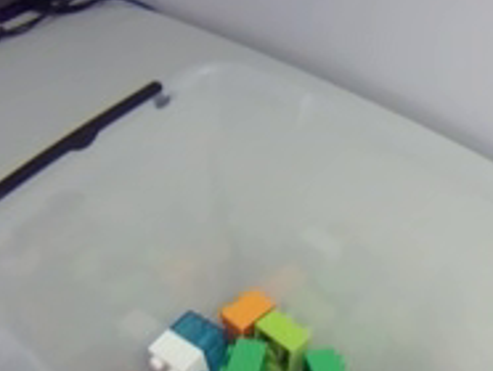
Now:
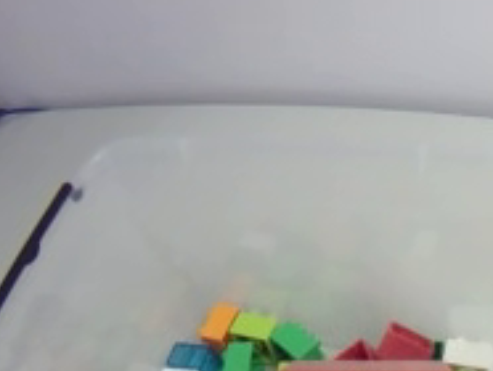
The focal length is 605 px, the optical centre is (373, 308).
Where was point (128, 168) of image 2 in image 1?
[229, 98]
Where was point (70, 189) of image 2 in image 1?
[157, 91]
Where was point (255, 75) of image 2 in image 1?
[384, 72]
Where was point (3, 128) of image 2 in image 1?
[108, 10]
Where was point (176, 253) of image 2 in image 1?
[235, 214]
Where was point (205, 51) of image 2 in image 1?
[345, 25]
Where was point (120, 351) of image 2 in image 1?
[126, 290]
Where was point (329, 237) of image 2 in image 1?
[416, 275]
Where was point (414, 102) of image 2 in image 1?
out of view
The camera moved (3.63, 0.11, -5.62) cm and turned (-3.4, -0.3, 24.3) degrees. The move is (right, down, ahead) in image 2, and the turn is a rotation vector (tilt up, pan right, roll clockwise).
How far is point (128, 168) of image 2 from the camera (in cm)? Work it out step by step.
In image 1: (229, 98)
Lens distortion: too large to triangulate
Depth ~ 34.7 cm
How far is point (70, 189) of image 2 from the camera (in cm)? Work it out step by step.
In image 1: (157, 91)
Lens distortion: too large to triangulate
Depth ~ 32.4 cm
